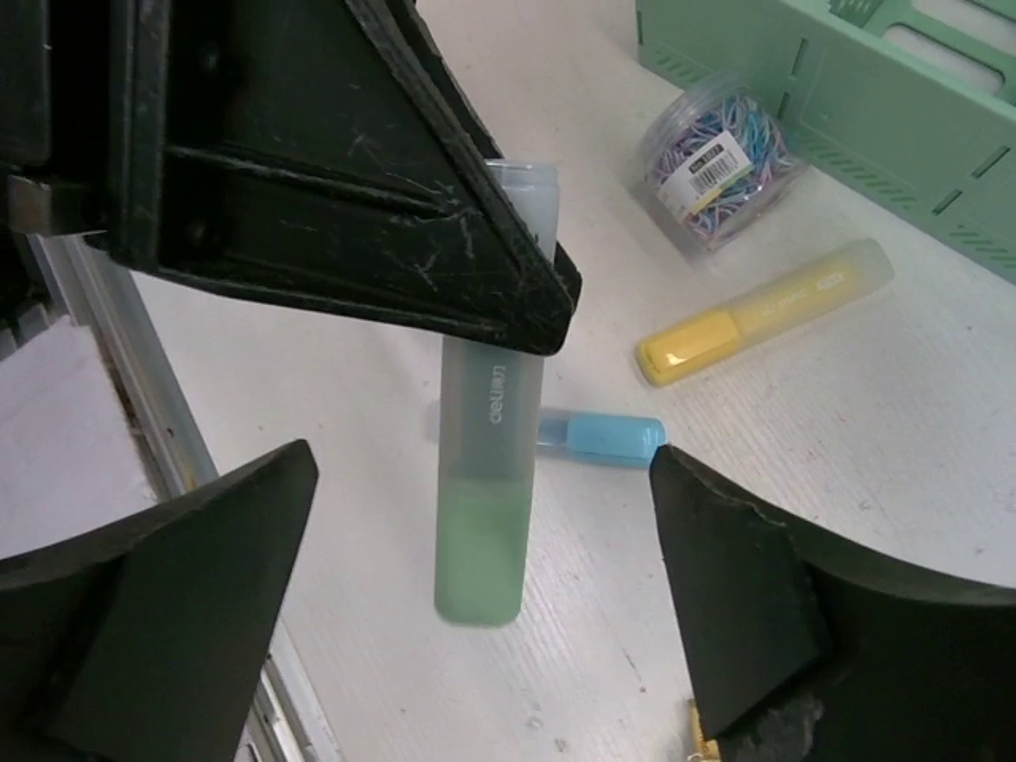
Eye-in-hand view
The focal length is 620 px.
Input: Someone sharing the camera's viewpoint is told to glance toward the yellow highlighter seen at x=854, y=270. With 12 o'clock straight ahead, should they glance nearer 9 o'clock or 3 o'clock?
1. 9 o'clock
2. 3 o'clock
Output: 2
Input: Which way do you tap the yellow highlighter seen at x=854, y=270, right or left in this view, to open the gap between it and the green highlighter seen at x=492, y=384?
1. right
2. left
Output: 1
